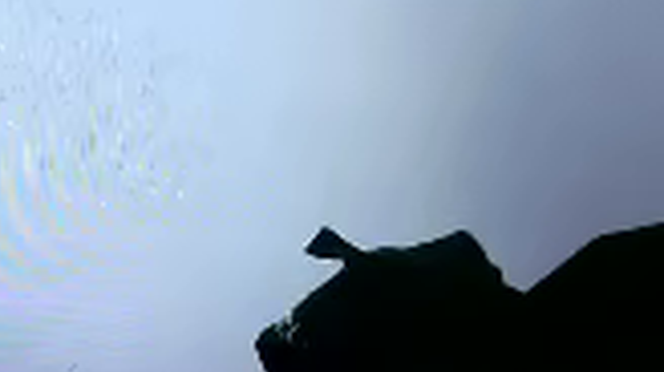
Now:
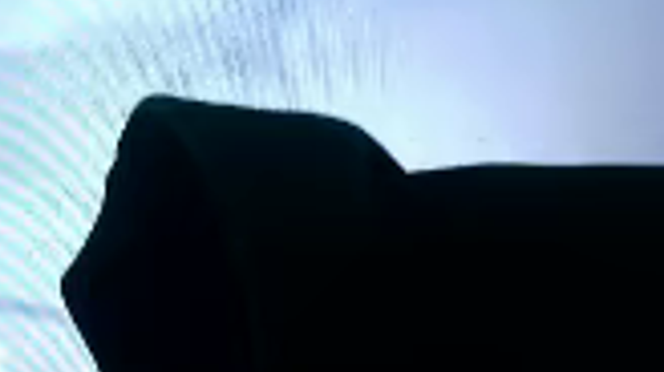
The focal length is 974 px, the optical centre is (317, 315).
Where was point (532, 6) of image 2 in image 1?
out of view
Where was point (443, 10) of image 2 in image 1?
out of view
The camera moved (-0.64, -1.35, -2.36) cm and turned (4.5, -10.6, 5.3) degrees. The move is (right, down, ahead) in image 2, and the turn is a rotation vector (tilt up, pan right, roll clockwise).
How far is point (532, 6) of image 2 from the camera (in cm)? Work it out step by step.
In image 1: out of view, so can't triangulate
Depth by eye ≈ 24.2 cm
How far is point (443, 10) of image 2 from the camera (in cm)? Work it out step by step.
In image 1: out of view, so can't triangulate
Depth by eye ≈ 23.9 cm
